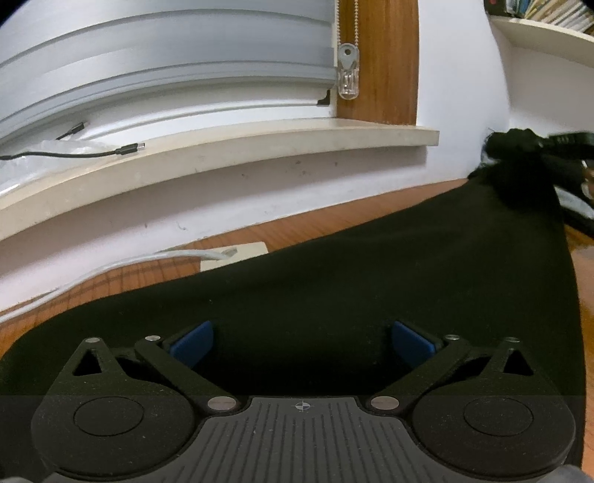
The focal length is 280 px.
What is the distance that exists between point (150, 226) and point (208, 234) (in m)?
0.067

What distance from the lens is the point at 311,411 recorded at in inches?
2.26

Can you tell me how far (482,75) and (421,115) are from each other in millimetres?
308

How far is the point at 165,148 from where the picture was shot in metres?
0.216

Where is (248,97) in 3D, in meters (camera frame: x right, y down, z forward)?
(-0.077, -0.220, 0.342)

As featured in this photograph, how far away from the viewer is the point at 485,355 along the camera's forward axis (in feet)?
0.252

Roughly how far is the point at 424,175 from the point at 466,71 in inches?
11.01

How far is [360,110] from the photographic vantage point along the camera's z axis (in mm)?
385

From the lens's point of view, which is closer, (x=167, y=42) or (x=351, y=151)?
(x=167, y=42)

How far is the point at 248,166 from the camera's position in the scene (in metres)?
0.296

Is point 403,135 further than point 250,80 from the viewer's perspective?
Yes

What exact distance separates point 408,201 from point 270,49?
1.014 ft

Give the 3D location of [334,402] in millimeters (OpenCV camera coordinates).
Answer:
(7, 36, 61)

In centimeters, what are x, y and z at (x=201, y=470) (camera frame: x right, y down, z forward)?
(-1.9, 4.0, 3.8)

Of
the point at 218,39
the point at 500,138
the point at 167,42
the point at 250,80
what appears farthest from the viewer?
the point at 500,138

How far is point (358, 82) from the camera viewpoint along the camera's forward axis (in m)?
0.358

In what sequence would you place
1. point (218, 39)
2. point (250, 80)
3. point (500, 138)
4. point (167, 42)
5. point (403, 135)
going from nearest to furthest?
point (167, 42) < point (218, 39) < point (250, 80) < point (403, 135) < point (500, 138)

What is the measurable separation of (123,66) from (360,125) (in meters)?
0.311

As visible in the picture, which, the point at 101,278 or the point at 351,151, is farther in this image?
the point at 351,151

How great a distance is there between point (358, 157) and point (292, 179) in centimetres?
10.9

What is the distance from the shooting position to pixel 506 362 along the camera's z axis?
6.9 cm

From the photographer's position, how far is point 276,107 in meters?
0.372

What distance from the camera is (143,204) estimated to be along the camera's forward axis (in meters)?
0.246
